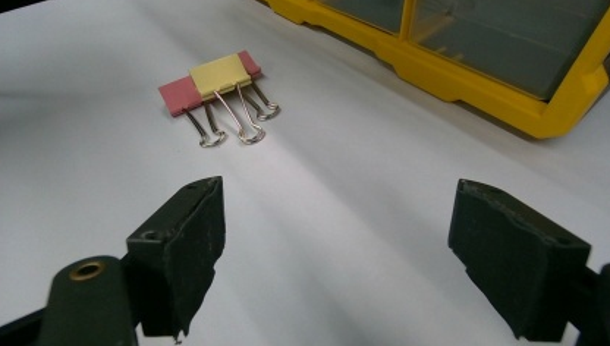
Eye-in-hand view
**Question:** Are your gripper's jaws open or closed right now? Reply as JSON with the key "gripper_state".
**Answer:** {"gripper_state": "open"}

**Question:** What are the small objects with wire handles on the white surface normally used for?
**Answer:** They are normally used for holding sheets of paper together.

**Question:** the depth at the spot at pixel <418, 98>? A rough figure will do.
**Answer:** Close to 0.25 metres.

**Question:** How far apart, point to point, are the clips seen at <216, 79> and the spot at pixel <373, 242>? A rough figure will do.
**Answer:** Somewhere around 0.17 metres.

**Question:** Depth to the spot at pixel <305, 162>, please. A rough figure will do.
**Answer:** About 0.22 metres from the camera.

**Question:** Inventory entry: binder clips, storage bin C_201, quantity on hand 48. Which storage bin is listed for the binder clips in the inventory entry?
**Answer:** The binder clips are listed in storage bin C_201.

**Question:** Work out how far the spot at pixel <365, 235> is from the spot at pixel <305, 162>. A rough figure will do.
**Answer:** 0.07 metres or so.

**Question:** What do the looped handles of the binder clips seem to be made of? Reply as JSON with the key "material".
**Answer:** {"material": "metal"}

